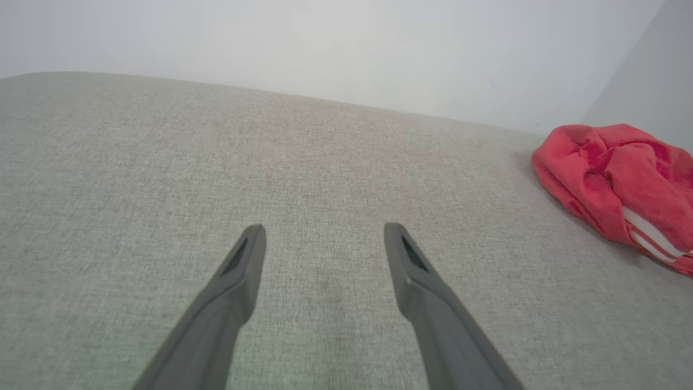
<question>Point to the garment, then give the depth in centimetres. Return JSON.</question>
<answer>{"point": [617, 179], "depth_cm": 23.6}</answer>
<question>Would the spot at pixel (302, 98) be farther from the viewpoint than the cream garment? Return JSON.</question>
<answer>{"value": null}</answer>
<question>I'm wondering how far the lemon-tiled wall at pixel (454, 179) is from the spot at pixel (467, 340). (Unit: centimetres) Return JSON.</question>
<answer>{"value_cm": null}</answer>
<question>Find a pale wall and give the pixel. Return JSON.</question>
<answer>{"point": [306, 26]}</answer>
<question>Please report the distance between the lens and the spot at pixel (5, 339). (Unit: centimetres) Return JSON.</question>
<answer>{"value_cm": 11.4}</answer>
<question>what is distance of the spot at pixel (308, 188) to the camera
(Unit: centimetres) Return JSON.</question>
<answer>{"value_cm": 21.4}</answer>
